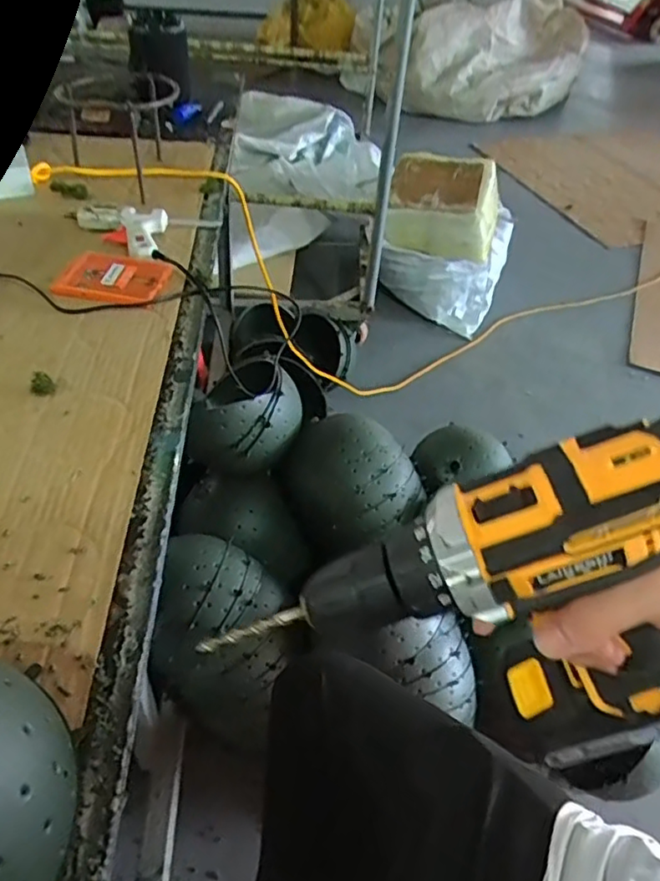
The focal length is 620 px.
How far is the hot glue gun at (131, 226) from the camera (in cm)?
82.2
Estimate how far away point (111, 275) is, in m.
0.754
